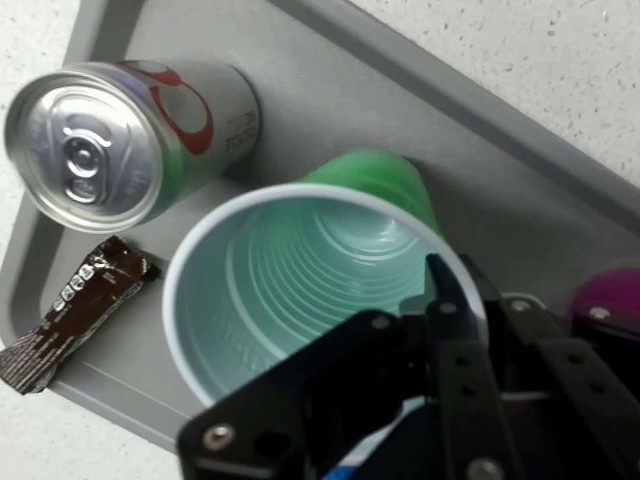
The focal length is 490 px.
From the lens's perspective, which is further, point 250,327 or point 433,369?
point 250,327

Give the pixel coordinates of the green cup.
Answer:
[373, 175]

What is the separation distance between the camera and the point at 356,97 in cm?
24.8

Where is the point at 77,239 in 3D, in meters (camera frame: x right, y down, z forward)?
(-0.144, 0.000, 0.307)

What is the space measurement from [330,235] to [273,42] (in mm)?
100

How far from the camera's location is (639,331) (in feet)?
0.353

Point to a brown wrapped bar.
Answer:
(74, 313)

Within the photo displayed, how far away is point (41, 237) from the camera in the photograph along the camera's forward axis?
299mm

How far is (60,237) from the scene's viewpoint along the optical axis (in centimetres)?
30.8

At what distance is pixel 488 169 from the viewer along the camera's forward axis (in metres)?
0.247

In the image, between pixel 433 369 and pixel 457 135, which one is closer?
pixel 433 369

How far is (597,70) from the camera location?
22.1 cm

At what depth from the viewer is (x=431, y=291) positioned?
0.147 m

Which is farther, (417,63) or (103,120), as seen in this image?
(417,63)

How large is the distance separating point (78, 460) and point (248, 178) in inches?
10.86

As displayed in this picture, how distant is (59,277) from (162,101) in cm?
20.1

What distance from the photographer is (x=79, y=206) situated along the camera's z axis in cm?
17.3

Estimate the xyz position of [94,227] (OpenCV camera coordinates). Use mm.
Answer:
(-78, -4, 177)

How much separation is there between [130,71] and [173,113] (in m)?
0.020
